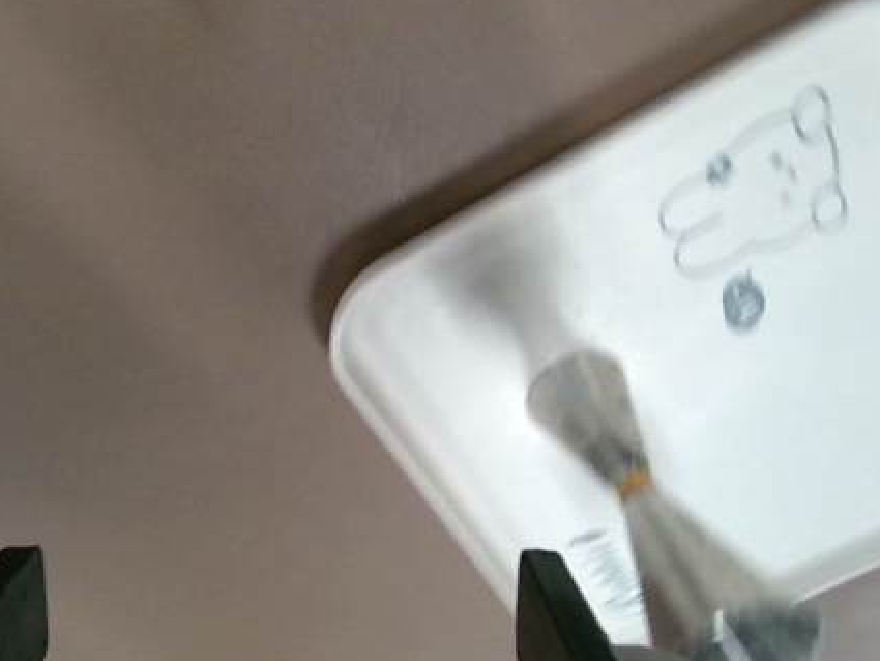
Q1. Please state the horizontal and vertical adjustment that aligns the gripper's axis with the tray at <489, 347>. Reply in plain English.
A1. The move is 2.7 inches right and 1.2 inches up.

Q2. Question for the scene: gripper goes 10 inches ahead in its facing direction — is the tray at <489, 347> still beyond it? (yes/no)
A2. No.

